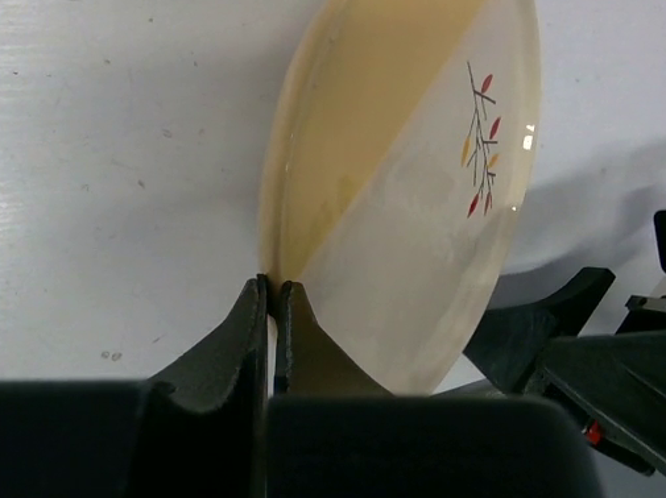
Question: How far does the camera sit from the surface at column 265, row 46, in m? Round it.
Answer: 0.22 metres

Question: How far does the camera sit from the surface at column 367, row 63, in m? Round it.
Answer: 0.18 metres

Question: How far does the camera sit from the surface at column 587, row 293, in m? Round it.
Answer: 0.33 metres

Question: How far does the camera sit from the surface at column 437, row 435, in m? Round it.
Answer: 0.03 metres

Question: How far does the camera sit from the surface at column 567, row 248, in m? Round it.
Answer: 0.35 metres

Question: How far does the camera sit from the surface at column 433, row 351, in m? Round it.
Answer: 0.25 metres

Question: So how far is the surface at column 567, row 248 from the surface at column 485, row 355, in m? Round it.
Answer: 0.10 metres

